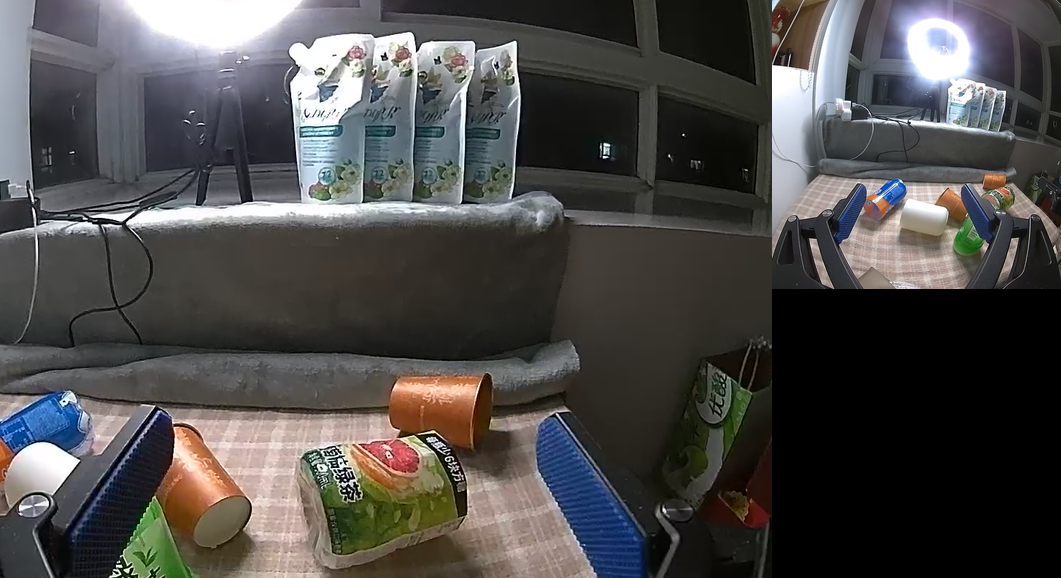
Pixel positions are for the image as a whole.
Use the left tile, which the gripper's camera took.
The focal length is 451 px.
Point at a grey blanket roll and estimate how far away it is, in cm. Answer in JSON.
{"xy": [261, 372], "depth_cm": 45.4}
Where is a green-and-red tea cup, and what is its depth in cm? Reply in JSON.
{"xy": [387, 496], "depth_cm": 24.5}
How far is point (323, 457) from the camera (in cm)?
26.3
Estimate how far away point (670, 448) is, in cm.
55.1
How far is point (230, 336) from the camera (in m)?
0.482
